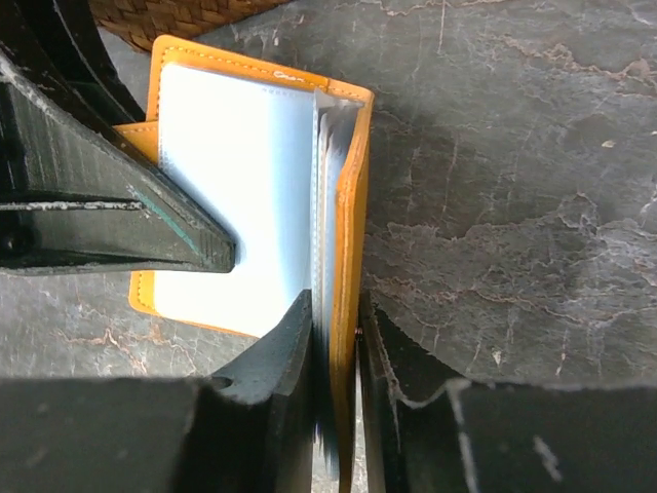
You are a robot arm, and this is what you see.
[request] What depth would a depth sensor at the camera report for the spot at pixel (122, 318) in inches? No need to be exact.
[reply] 10
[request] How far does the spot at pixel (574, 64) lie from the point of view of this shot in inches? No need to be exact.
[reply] 5
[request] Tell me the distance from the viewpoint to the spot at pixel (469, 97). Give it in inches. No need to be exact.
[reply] 6
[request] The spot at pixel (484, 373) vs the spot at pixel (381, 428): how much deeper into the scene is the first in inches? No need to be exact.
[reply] 3
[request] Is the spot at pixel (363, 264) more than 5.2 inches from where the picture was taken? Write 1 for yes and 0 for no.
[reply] 1
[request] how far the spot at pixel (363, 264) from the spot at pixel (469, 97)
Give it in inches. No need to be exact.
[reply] 3
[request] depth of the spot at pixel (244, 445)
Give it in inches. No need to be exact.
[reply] 2
